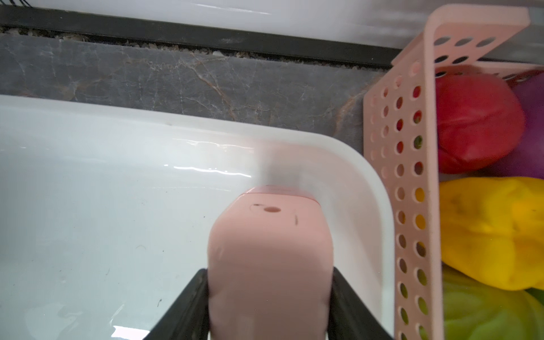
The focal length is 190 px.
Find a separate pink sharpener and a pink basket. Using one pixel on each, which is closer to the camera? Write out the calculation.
Separate pink sharpener: pixel (271, 240), depth: about 7.1 cm
Pink basket: pixel (465, 30), depth: about 11.4 cm
Compare the depths: 7.1 < 11.4
Closer: separate pink sharpener
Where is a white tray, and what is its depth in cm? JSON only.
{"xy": [119, 183], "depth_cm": 17.0}
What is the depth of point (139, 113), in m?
0.109
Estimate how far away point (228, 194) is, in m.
0.175
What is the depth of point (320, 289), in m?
0.070
